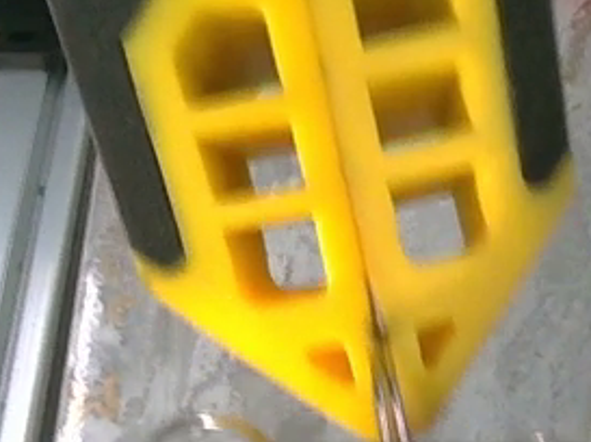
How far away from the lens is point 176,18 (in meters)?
0.089

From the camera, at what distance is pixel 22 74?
0.351 m

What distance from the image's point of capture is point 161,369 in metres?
0.293

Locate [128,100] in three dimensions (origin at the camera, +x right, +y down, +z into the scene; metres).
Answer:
(-0.018, -0.013, 0.092)

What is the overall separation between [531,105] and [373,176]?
19mm

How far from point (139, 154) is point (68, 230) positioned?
23.7 centimetres

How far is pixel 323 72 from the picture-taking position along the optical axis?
0.293ft

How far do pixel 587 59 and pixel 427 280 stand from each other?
0.281 metres

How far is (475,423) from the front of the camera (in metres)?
0.281

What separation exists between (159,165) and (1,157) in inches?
10.25

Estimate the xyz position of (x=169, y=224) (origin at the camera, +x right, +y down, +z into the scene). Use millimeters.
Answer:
(-14, 0, 95)

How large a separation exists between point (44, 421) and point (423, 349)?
21.7 centimetres

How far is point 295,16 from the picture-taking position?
0.289 feet

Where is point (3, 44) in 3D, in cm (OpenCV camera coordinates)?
(-11.6, -7.1, 34.5)

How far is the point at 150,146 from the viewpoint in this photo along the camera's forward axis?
3.67 inches

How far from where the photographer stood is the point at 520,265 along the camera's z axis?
0.097 metres

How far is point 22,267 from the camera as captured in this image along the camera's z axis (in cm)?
31.5

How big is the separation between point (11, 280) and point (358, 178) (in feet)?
0.804
